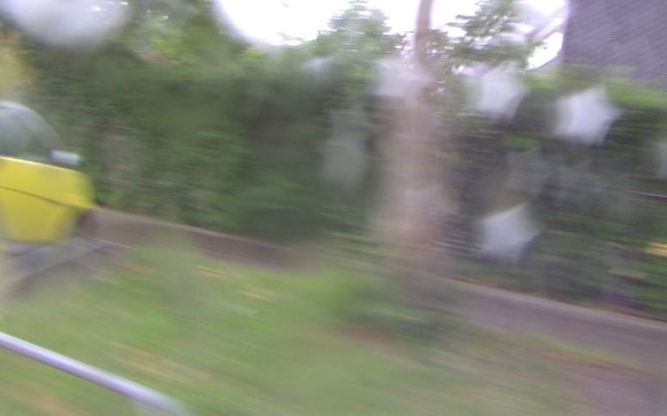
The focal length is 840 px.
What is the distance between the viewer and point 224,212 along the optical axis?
1228cm

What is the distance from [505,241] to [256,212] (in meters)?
3.74

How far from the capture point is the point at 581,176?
894 cm

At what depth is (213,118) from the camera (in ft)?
40.2

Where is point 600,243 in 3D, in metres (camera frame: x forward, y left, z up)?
(8.81, -2.87, -0.37)

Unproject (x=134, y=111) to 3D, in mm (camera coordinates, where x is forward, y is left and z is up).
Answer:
(13547, 3037, 1450)

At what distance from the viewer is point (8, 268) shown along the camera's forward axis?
26.8 feet

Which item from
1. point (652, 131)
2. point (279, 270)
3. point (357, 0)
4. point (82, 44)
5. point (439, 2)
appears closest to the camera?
point (439, 2)

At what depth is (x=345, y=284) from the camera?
5871mm

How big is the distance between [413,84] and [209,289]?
263cm

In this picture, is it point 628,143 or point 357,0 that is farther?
point 357,0

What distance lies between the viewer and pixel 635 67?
2883cm

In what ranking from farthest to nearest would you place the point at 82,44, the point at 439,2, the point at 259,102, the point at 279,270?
the point at 82,44 > the point at 259,102 > the point at 279,270 > the point at 439,2

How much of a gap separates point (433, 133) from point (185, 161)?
23.4ft

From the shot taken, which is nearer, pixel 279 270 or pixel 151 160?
pixel 279 270

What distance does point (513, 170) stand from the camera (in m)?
9.43

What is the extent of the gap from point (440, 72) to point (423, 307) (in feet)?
5.48

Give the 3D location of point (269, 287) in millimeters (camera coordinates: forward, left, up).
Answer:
(7822, 558, -686)

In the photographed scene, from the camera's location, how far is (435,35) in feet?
19.9

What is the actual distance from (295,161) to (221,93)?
1.69 meters

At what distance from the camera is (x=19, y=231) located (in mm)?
7602

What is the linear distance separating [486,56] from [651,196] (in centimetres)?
1011

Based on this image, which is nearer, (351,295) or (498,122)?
(351,295)
